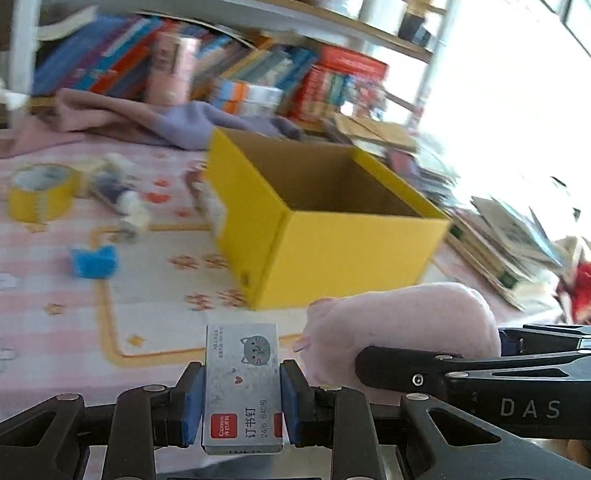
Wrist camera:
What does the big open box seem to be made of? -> Cardboard
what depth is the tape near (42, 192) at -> 15.2 inches.
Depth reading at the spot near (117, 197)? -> 17.9 inches.
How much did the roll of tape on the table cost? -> Can't tell from the photo.
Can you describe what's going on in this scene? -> A black gripper is in front of a table with a pink and white patterned cloth, and a small box with a cat drawing is between its jaws. On the table are an open yellow box, a fluffy pink item, a roll of yellow tape and a small blue object. Behind them are shelves of books and stacks of papers by a bright window.
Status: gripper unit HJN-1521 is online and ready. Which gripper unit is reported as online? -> The gripper unit reported as online is HJN-1521.
